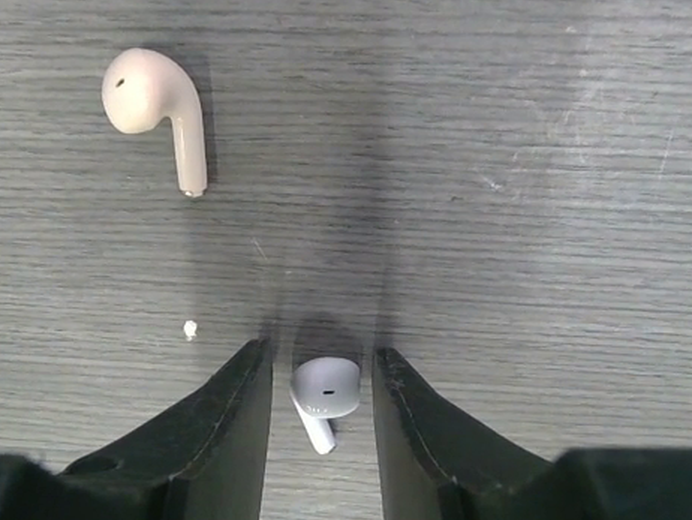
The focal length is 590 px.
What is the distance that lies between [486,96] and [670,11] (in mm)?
37

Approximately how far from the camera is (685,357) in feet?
0.48

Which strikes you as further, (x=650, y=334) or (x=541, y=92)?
(x=650, y=334)

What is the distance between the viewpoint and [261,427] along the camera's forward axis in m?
0.12

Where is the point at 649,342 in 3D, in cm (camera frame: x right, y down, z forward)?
(7.5, 2.0, 14.5)

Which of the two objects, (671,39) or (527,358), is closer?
(671,39)

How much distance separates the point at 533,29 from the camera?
11.7 cm

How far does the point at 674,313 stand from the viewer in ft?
0.46

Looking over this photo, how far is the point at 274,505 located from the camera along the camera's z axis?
172mm

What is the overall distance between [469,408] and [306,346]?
0.05 meters

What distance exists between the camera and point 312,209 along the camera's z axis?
134 mm

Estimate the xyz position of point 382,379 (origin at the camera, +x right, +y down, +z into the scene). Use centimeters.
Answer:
(0.7, 2.4, 11.7)

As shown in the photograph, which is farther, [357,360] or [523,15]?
[357,360]

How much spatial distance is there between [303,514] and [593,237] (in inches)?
4.49

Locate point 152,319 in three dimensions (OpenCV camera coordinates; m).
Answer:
(-0.049, 0.015, 0.147)

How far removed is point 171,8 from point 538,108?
3.02 inches

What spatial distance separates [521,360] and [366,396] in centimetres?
4.1

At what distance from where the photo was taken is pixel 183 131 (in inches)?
4.80

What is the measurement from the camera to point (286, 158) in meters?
0.13

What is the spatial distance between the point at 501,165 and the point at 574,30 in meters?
0.03

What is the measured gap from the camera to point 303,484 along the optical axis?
0.552 ft
